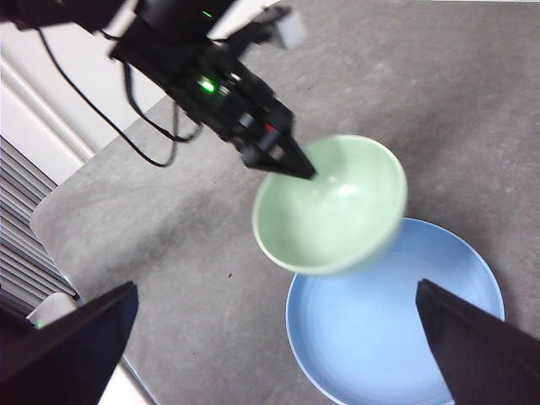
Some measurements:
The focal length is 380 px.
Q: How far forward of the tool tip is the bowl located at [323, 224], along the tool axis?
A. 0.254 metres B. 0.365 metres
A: A. 0.254 metres
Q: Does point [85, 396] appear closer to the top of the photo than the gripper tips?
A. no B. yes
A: A. no
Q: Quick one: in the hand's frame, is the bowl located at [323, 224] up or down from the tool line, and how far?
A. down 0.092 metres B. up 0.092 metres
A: A. down 0.092 metres
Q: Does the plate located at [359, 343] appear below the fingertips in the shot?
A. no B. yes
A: B. yes
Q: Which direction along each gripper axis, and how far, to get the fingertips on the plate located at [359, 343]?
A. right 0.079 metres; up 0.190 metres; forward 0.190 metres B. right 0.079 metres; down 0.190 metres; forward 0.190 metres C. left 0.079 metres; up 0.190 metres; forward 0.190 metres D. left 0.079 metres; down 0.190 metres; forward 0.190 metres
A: B. right 0.079 metres; down 0.190 metres; forward 0.190 metres
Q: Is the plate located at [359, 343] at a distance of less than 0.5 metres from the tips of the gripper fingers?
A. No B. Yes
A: B. Yes
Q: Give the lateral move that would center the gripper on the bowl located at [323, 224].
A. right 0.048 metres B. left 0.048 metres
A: A. right 0.048 metres
